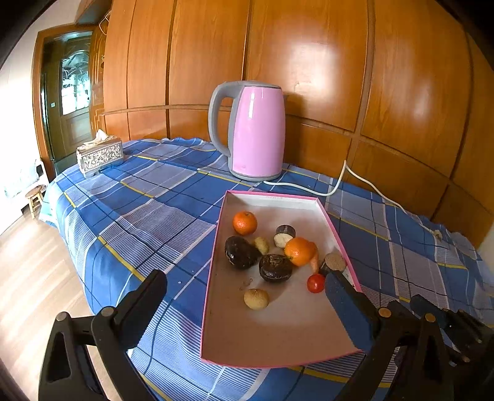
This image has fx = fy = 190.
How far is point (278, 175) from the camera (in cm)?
48.8
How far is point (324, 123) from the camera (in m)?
0.490
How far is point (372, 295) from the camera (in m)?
0.224
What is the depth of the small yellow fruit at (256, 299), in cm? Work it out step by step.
Physical size ≈ 2.8 cm
Opposite edges: (243, 299), (269, 299)
Apparent size = 269 − 243 = 26 px
Depth = focal length × physical size / apparent size = 190 × 2.8 / 26 = 20.5 cm
